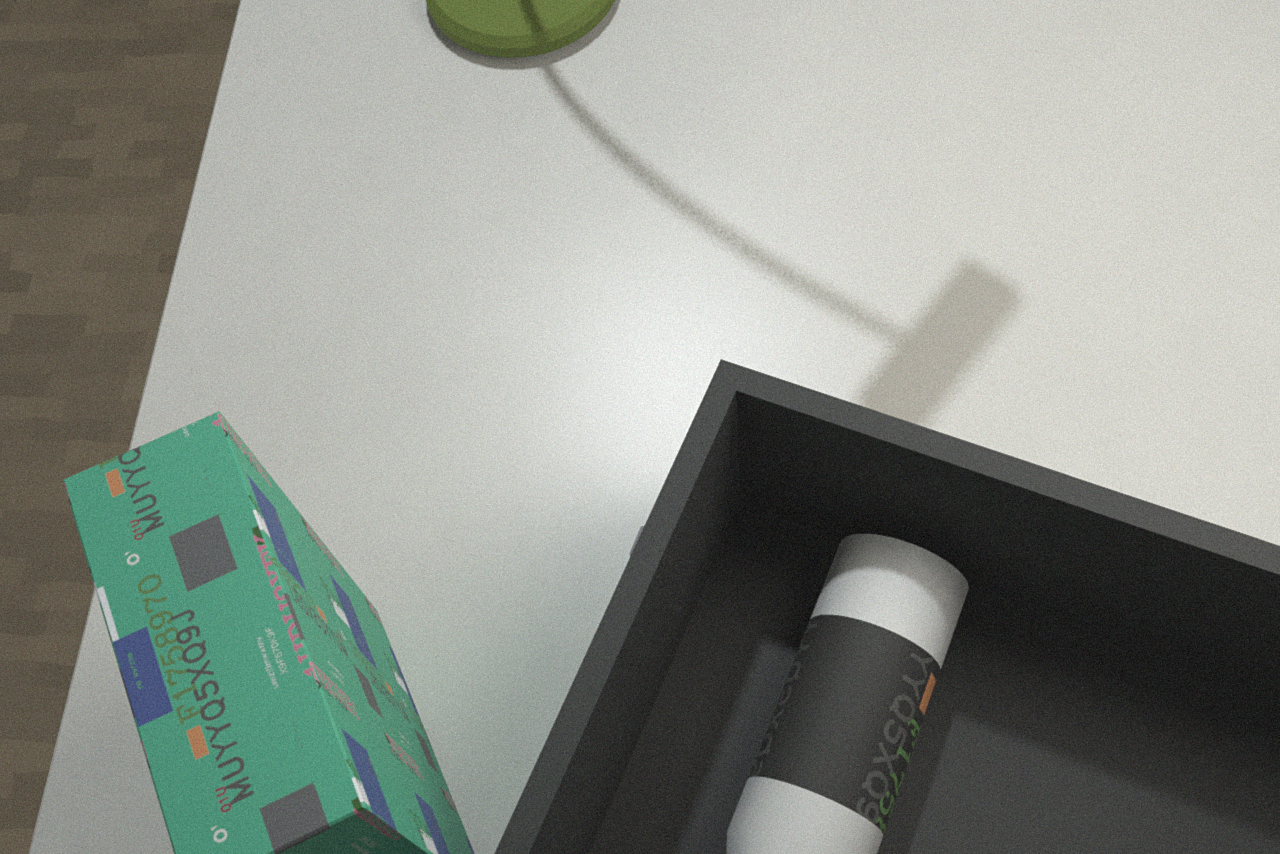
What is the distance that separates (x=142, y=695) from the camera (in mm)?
423

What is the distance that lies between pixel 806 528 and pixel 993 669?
108 mm

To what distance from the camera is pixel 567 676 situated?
63.5 cm

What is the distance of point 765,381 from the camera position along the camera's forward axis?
1.837 feet

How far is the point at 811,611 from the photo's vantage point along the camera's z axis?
0.636 meters

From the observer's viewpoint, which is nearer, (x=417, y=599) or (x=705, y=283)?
(x=417, y=599)

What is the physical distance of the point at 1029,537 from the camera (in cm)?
56.6

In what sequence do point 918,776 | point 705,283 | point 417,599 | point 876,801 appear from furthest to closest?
point 705,283 > point 417,599 > point 918,776 > point 876,801

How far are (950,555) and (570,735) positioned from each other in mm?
210

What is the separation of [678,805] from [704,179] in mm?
343

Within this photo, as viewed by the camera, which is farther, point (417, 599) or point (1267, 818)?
point (417, 599)

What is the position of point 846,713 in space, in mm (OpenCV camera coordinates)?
(84, 117, 553)

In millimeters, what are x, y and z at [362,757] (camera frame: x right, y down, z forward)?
(-89, 106, 434)

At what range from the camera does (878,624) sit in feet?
1.867

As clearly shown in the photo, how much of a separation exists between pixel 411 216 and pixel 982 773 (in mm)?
422

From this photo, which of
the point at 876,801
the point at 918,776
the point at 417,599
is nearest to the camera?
the point at 876,801

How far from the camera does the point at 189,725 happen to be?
0.417 metres

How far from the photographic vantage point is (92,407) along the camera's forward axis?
159.3 centimetres

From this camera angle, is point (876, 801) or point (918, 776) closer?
point (876, 801)

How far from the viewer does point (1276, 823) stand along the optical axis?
0.578m

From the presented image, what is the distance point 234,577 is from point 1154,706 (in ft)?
1.324

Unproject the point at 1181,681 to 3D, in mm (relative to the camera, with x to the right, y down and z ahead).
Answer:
(243, 114, 607)

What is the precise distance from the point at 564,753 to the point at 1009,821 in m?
0.214
